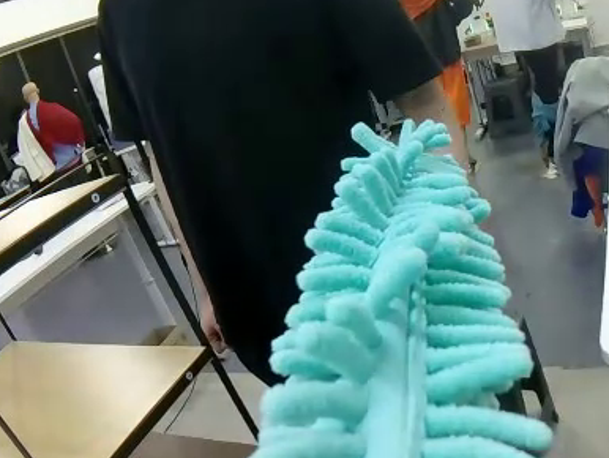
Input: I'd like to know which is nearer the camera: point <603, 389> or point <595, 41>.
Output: Point <603, 389> is nearer.
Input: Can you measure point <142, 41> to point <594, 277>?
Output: Around 6.4 ft.
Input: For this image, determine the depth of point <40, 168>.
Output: It's about 17.2 ft away.
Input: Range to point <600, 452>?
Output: 4.3 ft from the camera.
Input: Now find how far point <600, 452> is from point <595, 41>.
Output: 15.1 ft or so.
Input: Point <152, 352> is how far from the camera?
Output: The depth is 1.8 ft.
